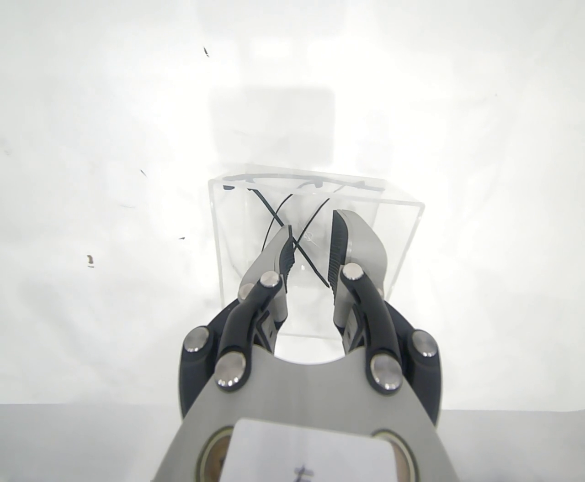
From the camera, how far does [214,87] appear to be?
10.5 cm

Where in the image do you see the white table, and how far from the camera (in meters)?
(91, 114), 0.111 meters

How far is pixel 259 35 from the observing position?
96mm

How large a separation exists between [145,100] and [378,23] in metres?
0.122

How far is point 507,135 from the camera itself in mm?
113

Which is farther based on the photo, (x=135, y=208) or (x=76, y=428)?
(x=76, y=428)

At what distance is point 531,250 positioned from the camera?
0.146 metres

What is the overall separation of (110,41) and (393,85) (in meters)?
0.139

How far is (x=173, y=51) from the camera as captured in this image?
0.099m

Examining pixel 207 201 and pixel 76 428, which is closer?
pixel 207 201

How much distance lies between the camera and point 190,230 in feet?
0.465

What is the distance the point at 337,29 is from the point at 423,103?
0.056 m

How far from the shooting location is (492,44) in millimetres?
96

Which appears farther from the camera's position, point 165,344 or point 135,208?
point 165,344

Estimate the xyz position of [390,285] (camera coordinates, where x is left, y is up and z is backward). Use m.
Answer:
(-0.064, -0.048, -0.162)

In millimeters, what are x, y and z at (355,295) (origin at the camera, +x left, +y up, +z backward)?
(-18, -27, -79)

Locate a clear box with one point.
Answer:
(402, 237)

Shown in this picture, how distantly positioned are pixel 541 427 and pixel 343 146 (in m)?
0.416

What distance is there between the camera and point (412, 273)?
0.157 meters
